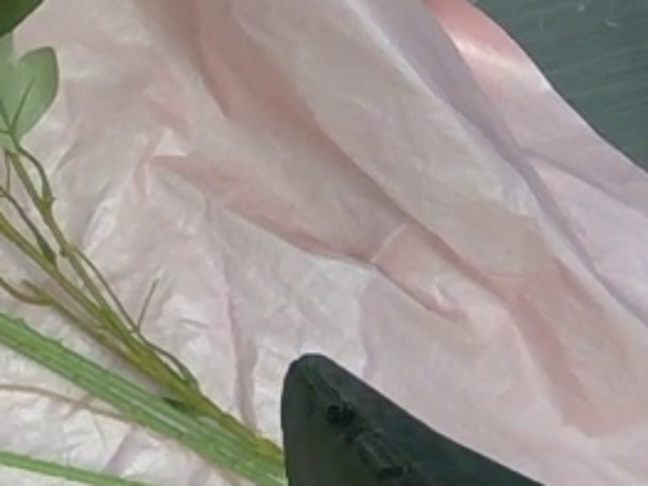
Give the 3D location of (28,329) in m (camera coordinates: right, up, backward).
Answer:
(-0.115, -0.034, -0.403)

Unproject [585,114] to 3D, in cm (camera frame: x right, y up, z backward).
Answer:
(12.2, 6.3, -56.0)

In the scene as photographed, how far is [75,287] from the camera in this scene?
41.8 centimetres

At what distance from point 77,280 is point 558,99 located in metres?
0.25

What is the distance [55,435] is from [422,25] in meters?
0.22

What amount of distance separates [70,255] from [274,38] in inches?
4.55

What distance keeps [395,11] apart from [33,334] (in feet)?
0.61

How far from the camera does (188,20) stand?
446 mm

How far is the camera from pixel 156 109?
1.525 ft

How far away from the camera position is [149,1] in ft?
1.51

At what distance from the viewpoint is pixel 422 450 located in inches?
4.25

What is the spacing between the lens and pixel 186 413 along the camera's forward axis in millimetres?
436

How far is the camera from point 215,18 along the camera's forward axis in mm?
430

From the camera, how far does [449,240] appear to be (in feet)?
1.48

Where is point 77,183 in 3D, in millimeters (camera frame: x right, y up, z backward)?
(-105, 25, -445)

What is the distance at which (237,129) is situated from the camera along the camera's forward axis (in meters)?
0.47

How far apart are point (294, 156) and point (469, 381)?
125mm
